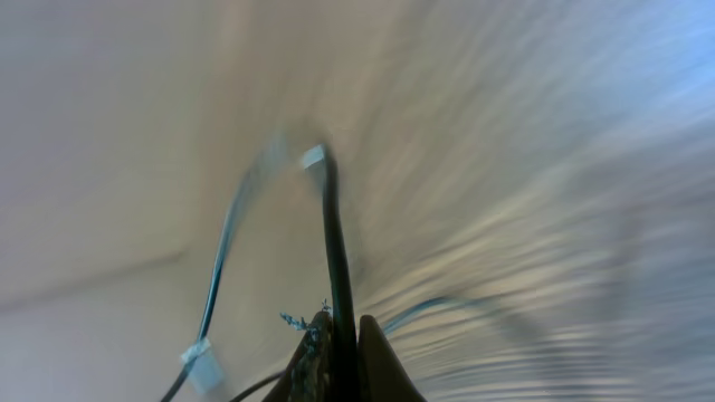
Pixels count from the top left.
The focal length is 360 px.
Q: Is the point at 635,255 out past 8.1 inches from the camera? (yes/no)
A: No.
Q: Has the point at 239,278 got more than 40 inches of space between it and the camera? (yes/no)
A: No.
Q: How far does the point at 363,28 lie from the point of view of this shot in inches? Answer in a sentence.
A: It's roughly 8.8 inches from the lens.
